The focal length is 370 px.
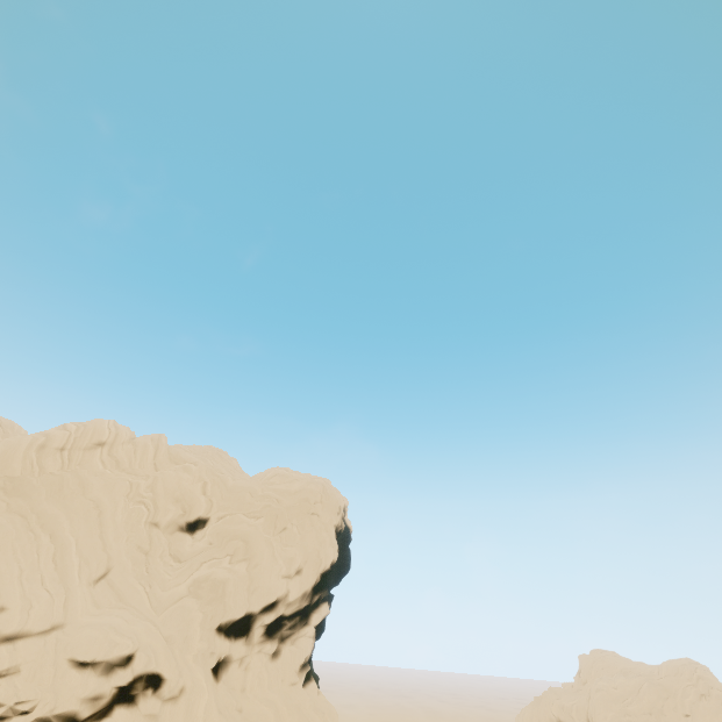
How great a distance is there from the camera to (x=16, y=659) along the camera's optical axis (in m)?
21.2

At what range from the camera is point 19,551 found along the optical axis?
81.0 feet

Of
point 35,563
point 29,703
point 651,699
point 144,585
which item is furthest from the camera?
point 651,699

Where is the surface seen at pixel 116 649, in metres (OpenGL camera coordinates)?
(-14.94, -17.83, -22.78)

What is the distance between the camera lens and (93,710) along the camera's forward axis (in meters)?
21.8

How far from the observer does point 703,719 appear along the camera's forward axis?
61863mm

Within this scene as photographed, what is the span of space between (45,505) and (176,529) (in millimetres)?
9909

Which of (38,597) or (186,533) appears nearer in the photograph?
(38,597)

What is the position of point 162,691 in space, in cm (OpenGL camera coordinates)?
(-1237, -2074, -2316)

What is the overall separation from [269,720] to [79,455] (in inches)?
1097

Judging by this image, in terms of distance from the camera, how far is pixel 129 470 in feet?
121

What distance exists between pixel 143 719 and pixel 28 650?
7.91m

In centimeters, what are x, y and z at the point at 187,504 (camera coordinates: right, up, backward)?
(-1593, -1341, -3429)

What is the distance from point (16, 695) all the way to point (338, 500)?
85.9 ft

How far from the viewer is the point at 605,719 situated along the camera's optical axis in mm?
66072

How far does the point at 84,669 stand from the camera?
22.2m

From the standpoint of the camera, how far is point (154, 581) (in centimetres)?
2898

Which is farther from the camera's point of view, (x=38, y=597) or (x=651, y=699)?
(x=651, y=699)

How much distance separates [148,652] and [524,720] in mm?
91818

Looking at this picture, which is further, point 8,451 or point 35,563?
point 8,451

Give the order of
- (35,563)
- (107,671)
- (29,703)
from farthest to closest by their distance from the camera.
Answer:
(35,563) → (107,671) → (29,703)

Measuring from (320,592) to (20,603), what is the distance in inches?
807

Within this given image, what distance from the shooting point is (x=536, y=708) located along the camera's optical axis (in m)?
76.9
